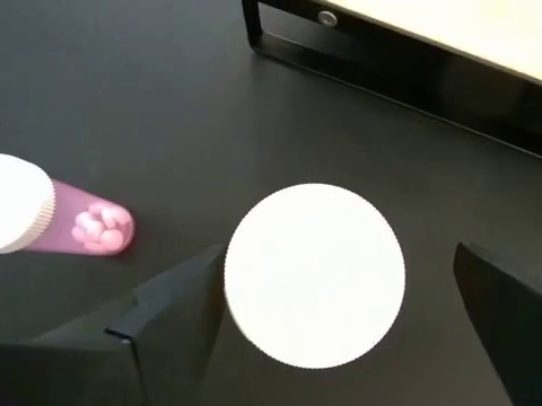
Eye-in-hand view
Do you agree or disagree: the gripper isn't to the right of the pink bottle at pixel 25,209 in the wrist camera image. Disagree
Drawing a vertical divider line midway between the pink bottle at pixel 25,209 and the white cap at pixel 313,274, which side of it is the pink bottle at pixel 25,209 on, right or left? Left
